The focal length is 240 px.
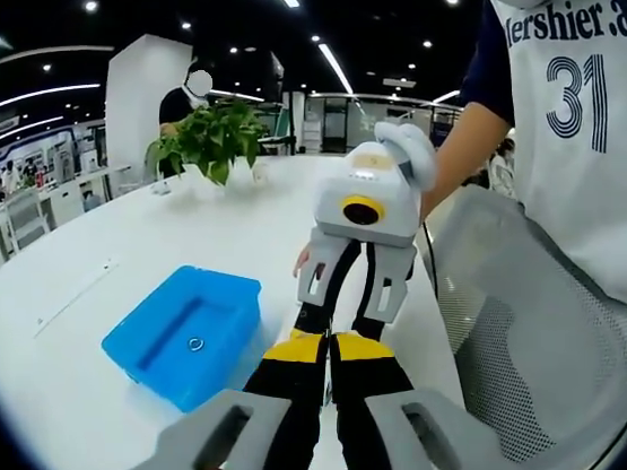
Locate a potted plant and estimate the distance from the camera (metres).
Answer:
(210, 141), 0.604 metres

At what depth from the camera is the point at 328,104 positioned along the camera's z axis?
4.904m

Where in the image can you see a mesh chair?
(525, 340)

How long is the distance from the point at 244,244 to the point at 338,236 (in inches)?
12.24

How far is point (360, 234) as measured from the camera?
0.174 m

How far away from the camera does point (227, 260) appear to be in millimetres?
403

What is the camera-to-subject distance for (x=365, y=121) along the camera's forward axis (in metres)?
4.916

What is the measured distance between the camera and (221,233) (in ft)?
1.650

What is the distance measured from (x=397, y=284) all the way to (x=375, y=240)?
0.037 metres

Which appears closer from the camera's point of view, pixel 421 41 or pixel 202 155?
pixel 202 155

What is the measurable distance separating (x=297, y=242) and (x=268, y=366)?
395 millimetres

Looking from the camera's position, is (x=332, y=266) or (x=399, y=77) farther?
(x=399, y=77)

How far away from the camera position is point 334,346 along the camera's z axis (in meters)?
0.106

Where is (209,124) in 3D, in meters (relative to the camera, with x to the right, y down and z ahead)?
(-0.314, -0.324, 0.609)

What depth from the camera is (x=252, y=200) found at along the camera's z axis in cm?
72.6

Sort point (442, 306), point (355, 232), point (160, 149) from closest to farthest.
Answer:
point (355, 232) → point (442, 306) → point (160, 149)

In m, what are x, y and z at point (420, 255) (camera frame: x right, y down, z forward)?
(0.203, 0.041, 0.419)

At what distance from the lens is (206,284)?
28.6 centimetres

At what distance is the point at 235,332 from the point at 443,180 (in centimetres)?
28.3
